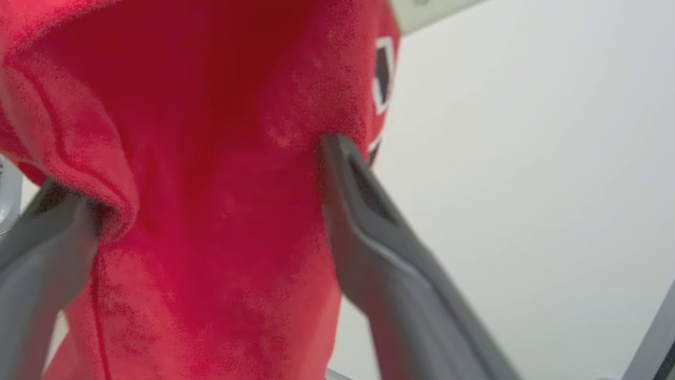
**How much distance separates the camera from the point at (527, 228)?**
69.8 cm

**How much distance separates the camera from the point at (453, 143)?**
68.5 cm

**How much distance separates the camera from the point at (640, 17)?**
59.8 cm

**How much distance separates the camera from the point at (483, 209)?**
70.3 cm

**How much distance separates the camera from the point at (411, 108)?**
68.2 cm

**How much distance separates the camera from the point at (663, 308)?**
69.3 cm

